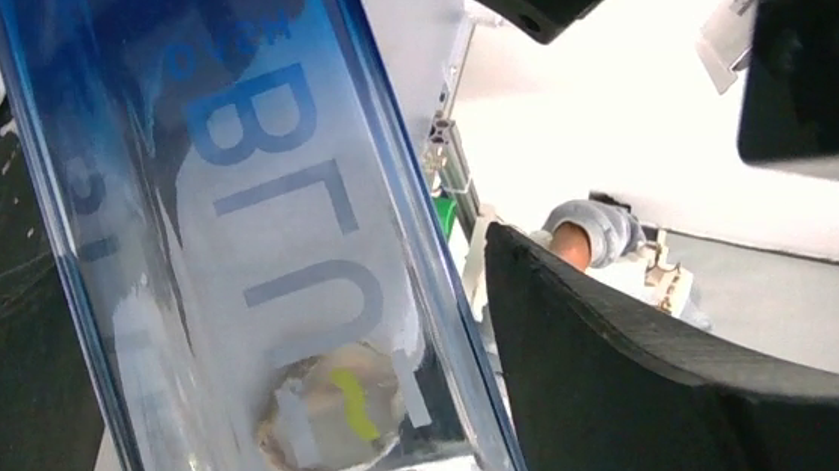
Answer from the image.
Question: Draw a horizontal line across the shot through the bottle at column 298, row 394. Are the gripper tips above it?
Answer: yes

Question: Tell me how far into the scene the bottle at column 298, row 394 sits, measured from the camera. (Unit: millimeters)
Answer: 99mm

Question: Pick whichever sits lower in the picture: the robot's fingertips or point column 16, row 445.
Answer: point column 16, row 445

